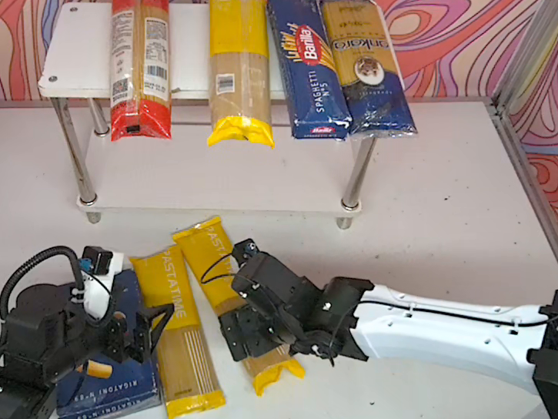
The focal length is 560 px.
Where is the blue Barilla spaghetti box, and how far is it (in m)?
(319, 108), 0.692 m
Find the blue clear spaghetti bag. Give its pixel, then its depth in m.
(378, 103), 0.730 m
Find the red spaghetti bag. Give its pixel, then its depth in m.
(142, 39), 0.788 m
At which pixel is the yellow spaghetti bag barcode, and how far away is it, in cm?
(240, 28), 81.0 cm
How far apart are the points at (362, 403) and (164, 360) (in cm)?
30.3
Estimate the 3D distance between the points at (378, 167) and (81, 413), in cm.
71.3
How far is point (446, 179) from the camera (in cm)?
112.0
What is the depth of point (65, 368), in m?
0.679
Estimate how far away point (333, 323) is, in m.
0.595
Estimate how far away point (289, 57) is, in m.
0.763
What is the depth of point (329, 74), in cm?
73.9
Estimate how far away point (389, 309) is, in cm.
57.2
